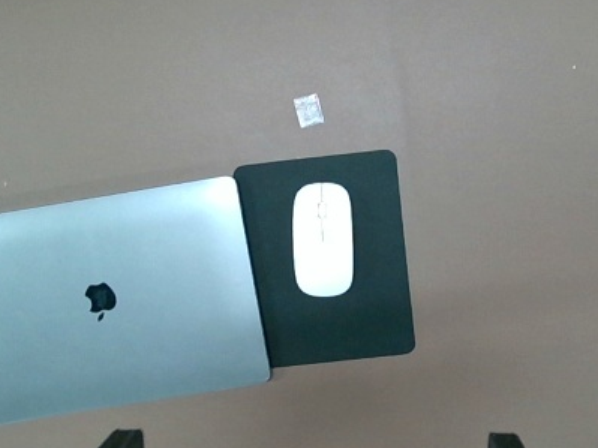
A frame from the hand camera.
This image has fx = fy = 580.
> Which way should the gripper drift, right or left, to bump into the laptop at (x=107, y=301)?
Left.
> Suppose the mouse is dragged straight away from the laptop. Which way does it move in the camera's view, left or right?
Right.
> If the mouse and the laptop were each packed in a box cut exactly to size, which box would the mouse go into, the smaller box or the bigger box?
The smaller box.
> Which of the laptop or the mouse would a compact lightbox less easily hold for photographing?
The laptop.
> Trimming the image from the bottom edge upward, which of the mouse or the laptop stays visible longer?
The mouse.
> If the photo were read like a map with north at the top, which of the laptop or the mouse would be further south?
The laptop.
